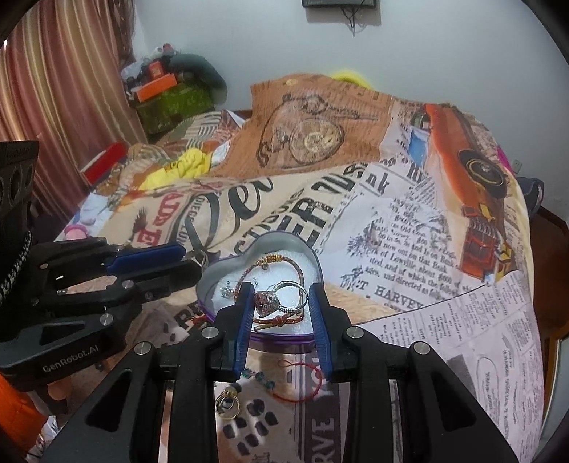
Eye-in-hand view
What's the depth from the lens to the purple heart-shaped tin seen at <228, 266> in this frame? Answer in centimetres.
Looks like 18.3 cm.
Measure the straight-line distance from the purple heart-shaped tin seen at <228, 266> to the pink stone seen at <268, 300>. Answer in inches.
That's roughly 1.8 in.
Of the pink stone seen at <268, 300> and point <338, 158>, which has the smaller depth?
It looks like the pink stone seen at <268, 300> is nearer.
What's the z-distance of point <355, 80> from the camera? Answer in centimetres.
Estimated at 105.0 cm.
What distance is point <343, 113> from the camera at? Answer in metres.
Close to 0.480 m.
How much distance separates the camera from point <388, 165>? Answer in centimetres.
It's about 32.3 cm away.
